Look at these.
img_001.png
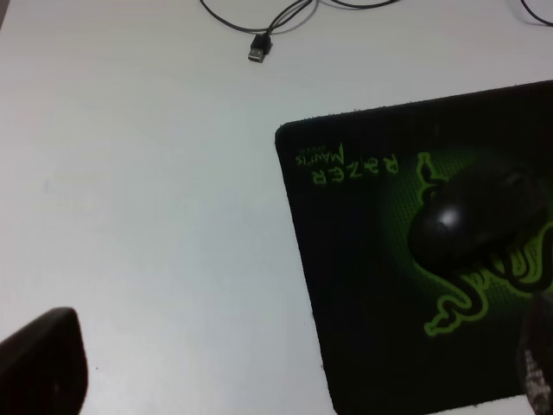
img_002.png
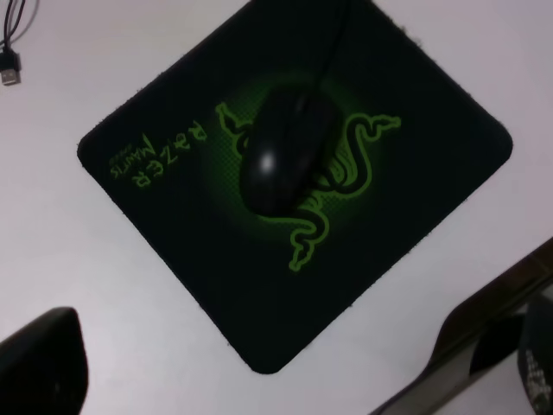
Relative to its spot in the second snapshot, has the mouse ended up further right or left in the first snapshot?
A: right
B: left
A: right
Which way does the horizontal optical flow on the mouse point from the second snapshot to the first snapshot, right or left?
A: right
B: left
A: right
